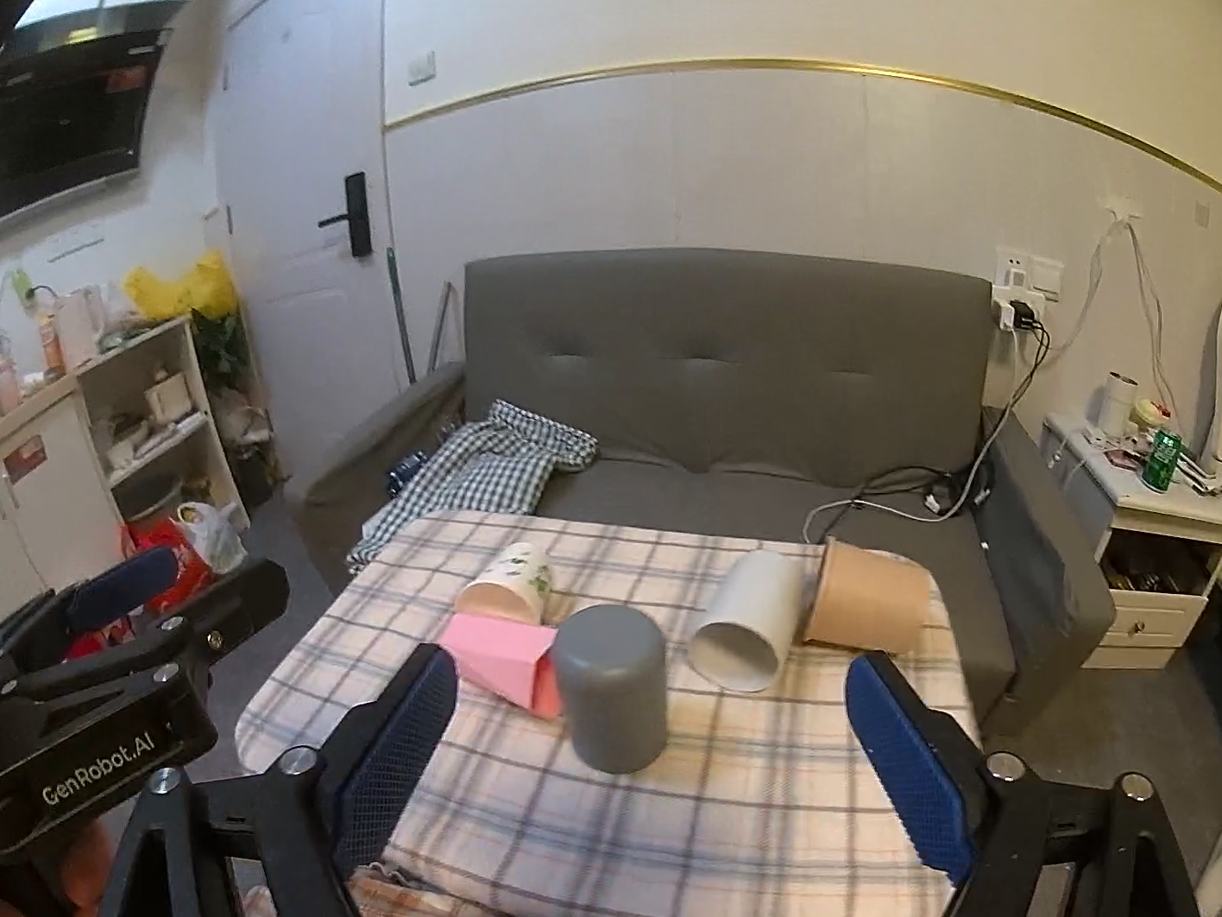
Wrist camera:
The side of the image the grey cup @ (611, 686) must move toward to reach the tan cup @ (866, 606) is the right.
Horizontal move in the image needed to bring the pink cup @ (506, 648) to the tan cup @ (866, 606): right.
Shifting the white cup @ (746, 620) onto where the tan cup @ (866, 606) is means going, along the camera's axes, 9.4 centimetres right, 0.3 centimetres up and 1.6 centimetres forward.
